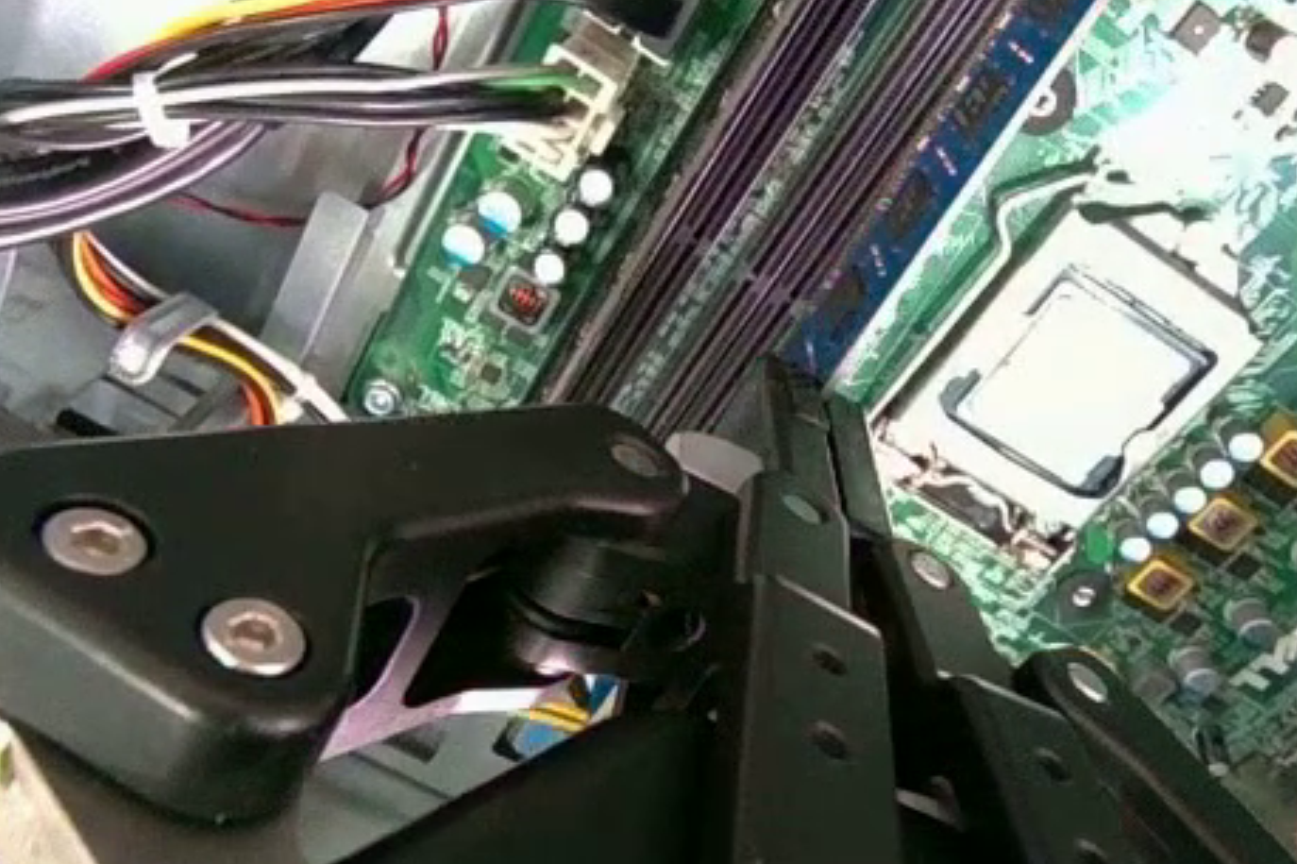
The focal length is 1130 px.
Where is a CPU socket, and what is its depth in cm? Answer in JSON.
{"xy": [1086, 347], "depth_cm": 20.6}
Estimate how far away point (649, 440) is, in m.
0.12
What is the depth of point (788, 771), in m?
0.08
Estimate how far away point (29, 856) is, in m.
0.07
